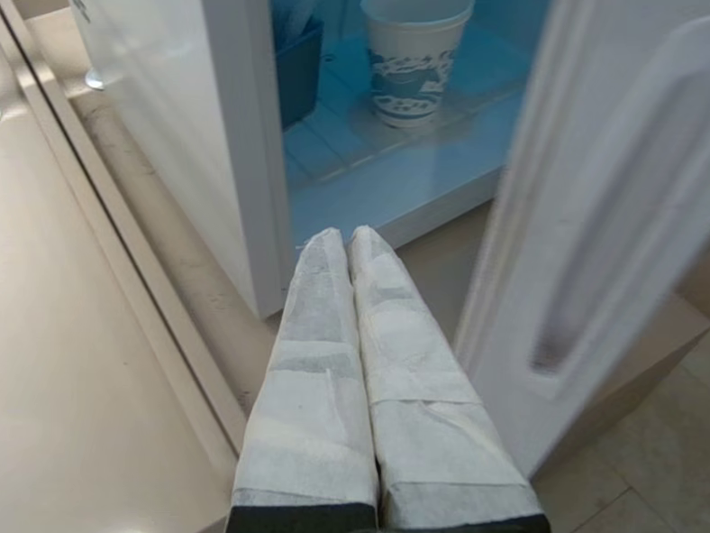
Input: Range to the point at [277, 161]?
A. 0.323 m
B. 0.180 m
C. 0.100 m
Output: A.
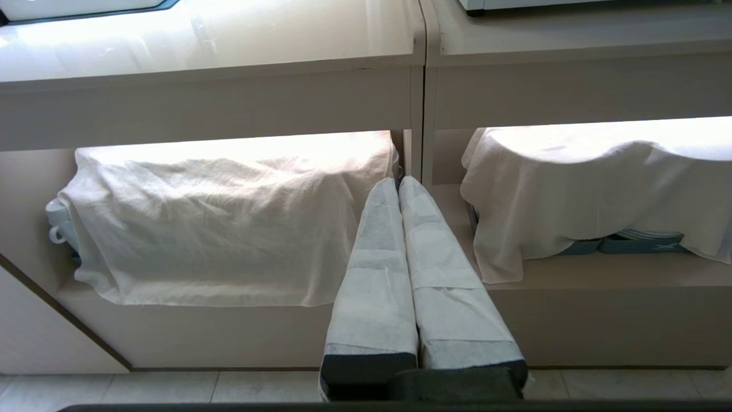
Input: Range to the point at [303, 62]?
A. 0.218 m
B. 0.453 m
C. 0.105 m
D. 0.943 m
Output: B.
